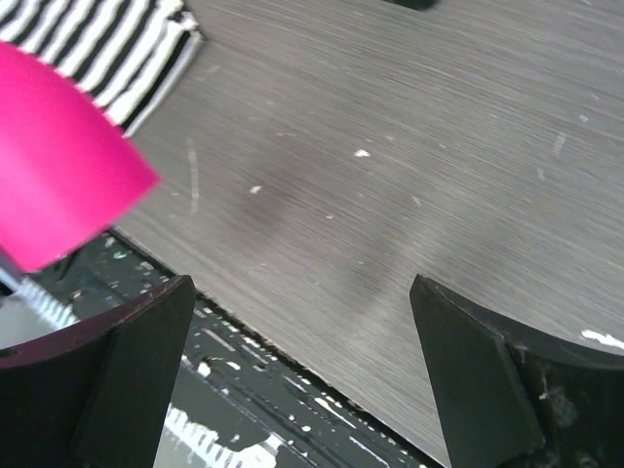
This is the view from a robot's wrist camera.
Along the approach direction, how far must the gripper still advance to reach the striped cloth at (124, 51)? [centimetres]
Looks like 34.5 centimetres.

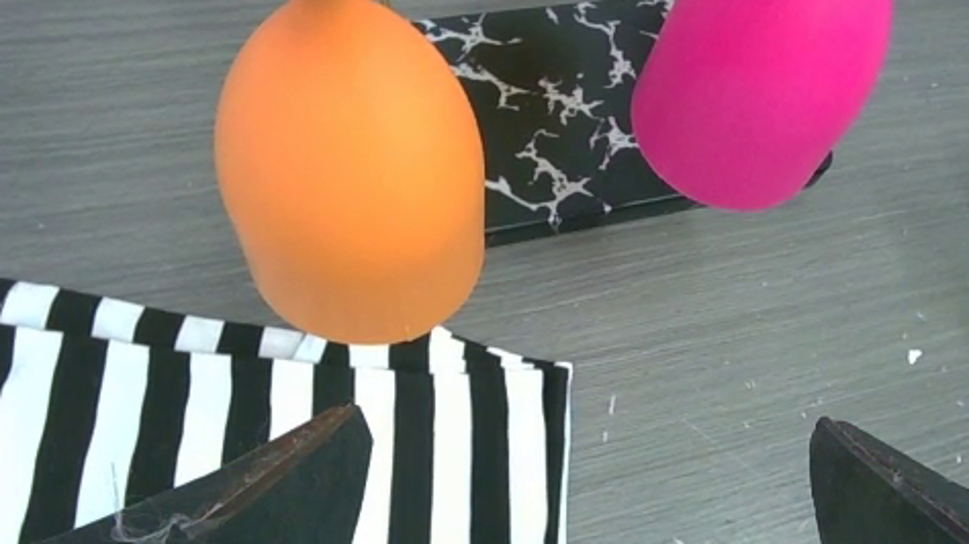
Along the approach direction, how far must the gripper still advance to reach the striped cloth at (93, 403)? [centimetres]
Looks like 11.9 centimetres.

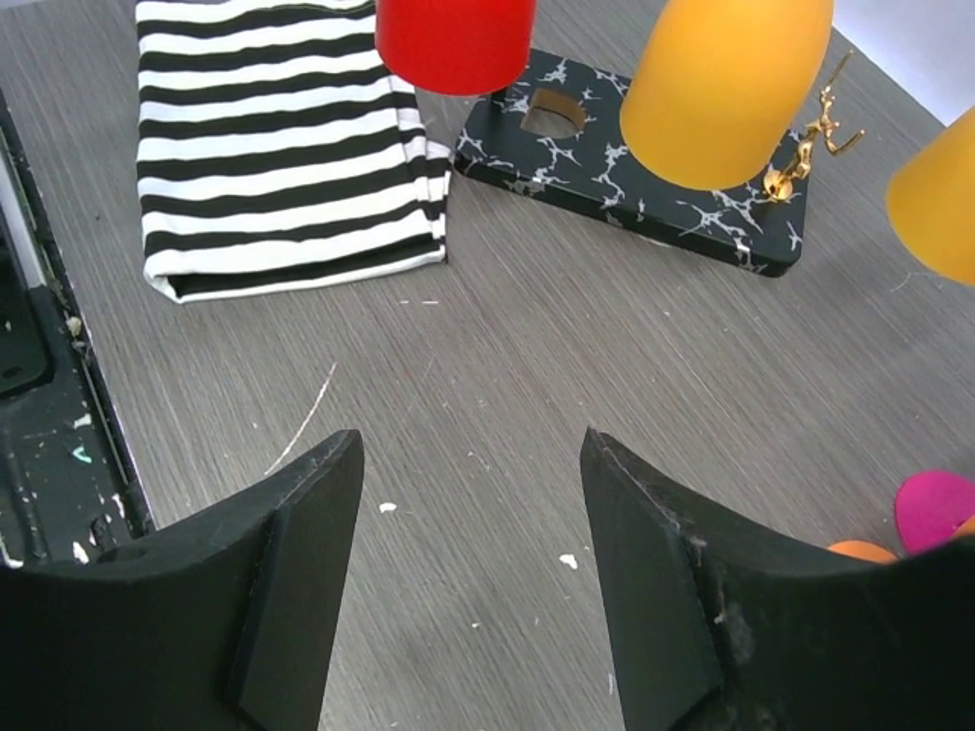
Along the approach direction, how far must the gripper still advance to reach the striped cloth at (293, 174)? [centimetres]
Looks like 29.8 centimetres.

